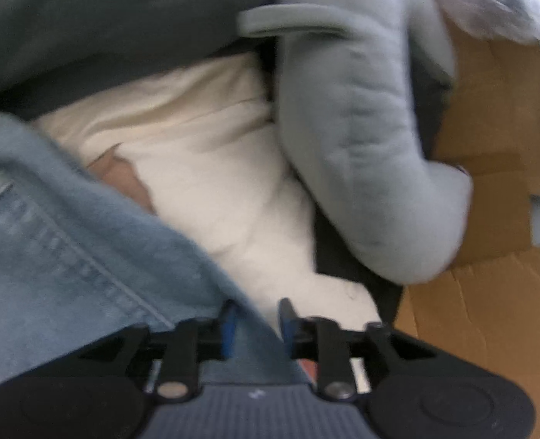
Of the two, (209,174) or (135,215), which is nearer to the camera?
(135,215)

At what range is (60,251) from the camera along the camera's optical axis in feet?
0.44

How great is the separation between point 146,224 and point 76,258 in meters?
0.05

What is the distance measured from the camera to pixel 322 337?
0.09 metres

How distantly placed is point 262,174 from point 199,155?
50 mm

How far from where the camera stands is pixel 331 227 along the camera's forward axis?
228mm

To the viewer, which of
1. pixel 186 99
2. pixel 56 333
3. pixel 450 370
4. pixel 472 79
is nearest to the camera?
pixel 450 370

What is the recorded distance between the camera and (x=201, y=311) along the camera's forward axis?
157 millimetres

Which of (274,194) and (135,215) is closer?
(135,215)

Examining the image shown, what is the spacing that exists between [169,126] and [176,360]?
0.17m

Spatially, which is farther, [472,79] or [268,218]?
[472,79]

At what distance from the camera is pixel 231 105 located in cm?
22.6

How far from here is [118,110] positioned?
0.583 feet

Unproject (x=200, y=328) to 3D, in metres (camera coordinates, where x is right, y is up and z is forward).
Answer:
(-0.024, -0.038, 0.092)

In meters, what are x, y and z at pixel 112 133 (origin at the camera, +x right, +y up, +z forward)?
(-0.110, 0.062, 0.173)

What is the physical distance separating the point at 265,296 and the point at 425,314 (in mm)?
340

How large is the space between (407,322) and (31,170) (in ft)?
1.60

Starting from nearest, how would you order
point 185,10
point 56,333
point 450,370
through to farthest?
point 450,370, point 56,333, point 185,10

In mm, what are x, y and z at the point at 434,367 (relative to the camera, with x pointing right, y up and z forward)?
(46, -39, 60)

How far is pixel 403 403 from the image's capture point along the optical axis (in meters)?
0.05

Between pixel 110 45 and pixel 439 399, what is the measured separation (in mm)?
239

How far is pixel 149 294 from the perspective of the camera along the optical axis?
0.15 metres

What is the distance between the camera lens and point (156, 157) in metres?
0.18
